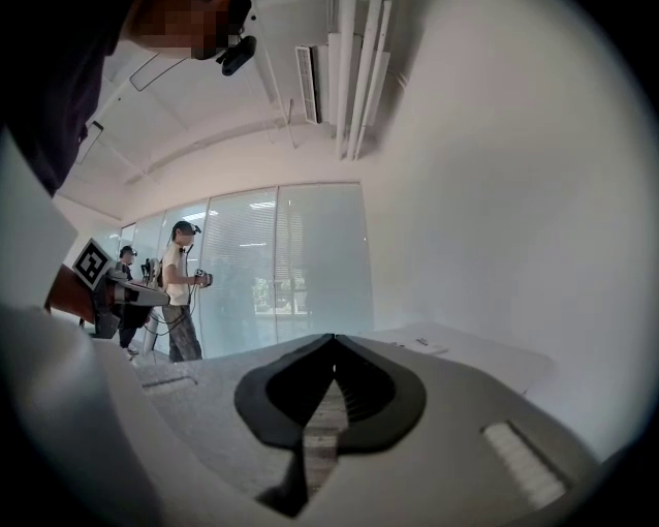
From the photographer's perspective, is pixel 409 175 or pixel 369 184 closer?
pixel 409 175

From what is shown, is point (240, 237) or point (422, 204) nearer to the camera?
point (422, 204)

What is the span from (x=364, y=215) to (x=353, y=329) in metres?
1.09

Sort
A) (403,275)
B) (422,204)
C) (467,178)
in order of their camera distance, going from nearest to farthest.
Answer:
(467,178) → (422,204) → (403,275)

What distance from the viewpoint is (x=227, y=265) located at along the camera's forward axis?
143.5cm

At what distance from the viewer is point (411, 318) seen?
3.323ft

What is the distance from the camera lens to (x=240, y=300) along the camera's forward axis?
141.6 centimetres

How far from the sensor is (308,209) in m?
1.46

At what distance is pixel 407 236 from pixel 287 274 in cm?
107.2

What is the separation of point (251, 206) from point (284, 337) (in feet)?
4.46

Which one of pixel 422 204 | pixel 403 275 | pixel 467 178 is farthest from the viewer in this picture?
pixel 403 275

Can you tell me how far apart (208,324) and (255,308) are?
65.4 cm

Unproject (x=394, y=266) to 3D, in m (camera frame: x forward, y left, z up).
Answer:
(1.303, -0.561, -0.023)

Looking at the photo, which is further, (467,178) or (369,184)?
(369,184)

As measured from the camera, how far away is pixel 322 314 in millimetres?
1416

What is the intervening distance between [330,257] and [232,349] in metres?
1.41

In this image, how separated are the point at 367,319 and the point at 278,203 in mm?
1432

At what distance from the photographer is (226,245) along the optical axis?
4.744 feet

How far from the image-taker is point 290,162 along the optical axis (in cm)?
148.4

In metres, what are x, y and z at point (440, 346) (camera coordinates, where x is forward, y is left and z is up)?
(0.574, -0.502, -0.379)

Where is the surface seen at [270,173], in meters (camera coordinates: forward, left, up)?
(1.479, 0.637, 0.968)

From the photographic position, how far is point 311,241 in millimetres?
1447

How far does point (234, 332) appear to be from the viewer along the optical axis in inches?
55.04
